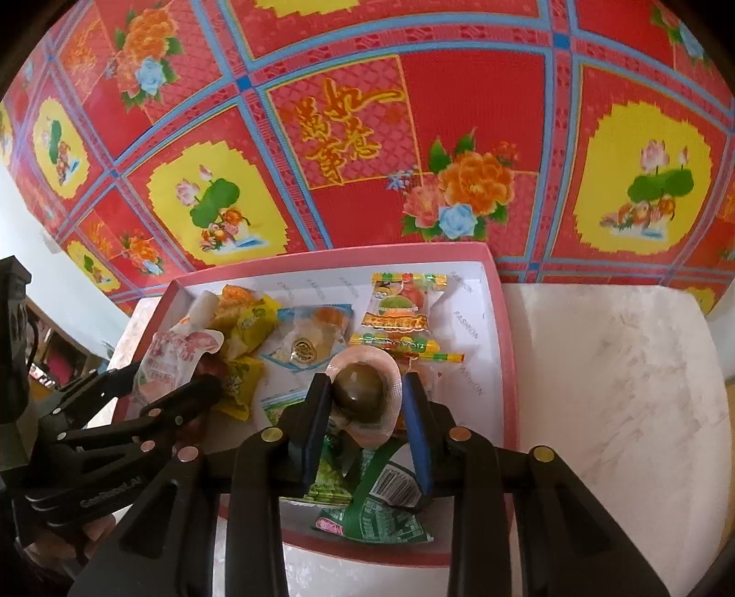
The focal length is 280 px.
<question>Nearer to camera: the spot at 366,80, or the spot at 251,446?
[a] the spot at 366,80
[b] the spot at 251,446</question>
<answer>b</answer>
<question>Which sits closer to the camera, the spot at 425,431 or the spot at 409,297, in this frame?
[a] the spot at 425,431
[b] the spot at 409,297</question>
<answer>a</answer>
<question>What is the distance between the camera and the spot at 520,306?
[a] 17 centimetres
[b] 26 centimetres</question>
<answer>a</answer>
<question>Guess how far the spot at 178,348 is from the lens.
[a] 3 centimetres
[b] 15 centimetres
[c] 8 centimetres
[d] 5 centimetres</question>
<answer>b</answer>
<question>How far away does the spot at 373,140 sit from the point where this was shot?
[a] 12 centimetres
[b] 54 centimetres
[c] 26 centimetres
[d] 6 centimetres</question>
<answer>a</answer>
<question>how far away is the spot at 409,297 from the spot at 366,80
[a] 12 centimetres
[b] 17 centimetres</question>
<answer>a</answer>
